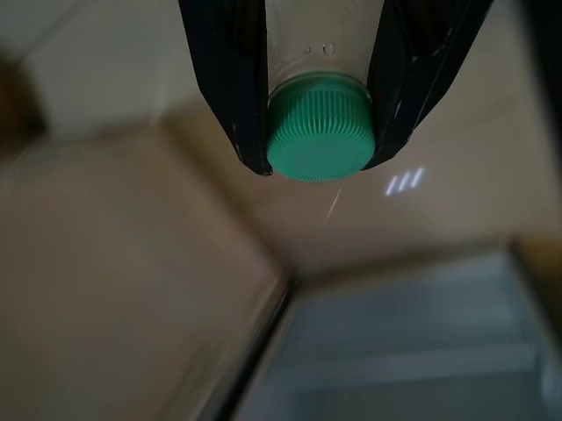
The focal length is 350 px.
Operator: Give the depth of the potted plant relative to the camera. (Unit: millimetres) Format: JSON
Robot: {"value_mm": null}
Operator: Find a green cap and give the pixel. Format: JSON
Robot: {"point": [320, 132]}
